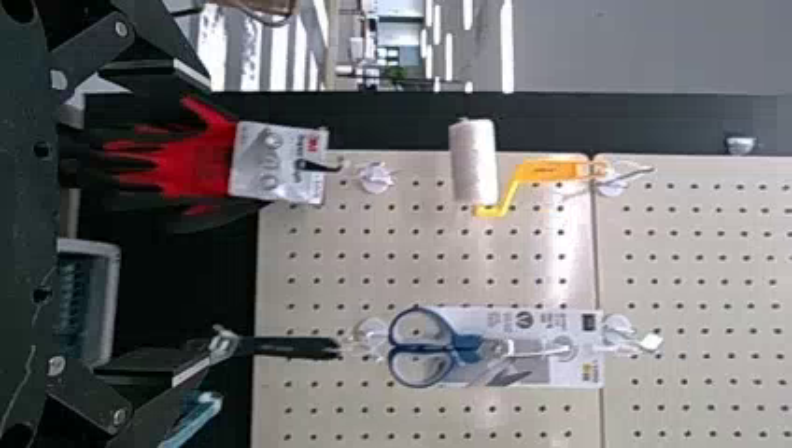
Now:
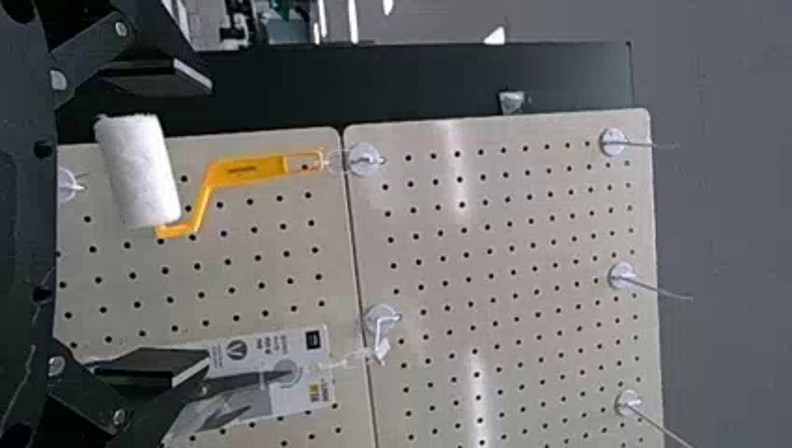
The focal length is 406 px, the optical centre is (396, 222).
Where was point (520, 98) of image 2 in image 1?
[749, 143]
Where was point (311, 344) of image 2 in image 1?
[586, 326]
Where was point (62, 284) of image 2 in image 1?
[366, 255]
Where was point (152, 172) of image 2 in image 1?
[488, 163]
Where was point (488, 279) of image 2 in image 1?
[723, 308]
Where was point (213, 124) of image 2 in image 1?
hidden
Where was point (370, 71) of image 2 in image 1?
[610, 113]
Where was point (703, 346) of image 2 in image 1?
out of view
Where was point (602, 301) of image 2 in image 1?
out of view
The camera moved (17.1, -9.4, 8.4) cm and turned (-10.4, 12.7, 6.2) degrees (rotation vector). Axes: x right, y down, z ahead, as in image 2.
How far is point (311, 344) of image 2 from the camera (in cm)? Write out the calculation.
Same point in image 1: (586, 326)
Lens distortion: small
With the camera's turn undone = (586, 326) rotated by (10.4, -12.7, -6.2) degrees = (487, 231)
Shift in x = 487 - 311 = 176 px
Pixels from centre = 487 - 396 = 91 px
Depth = (focal length × move right - pixels from centre × move ahead) / shift = (406 × 17.1 - 91 × 8.4) / 176 = (6942.6 - 764.4) / 176 = 6178.2 / 176 = 35.1 cm
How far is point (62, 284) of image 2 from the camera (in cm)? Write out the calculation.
Same point in image 1: (366, 255)
Lens distortion: small
With the camera's turn undone = (366, 255) rotated by (10.4, -12.7, -6.2) degrees = (272, 189)
Shift in x = 272 - 62 = 210 px
Pixels from centre = 272 - 396 = -124 px
Depth = (focal length × move right - pixels from centre × move ahead) / shift = (406 × 17.1 - (-124) × 8.4) / 210 = (6942.6 - (-1041.6)) / 210 = 7984.2 / 210 = 38.0 cm
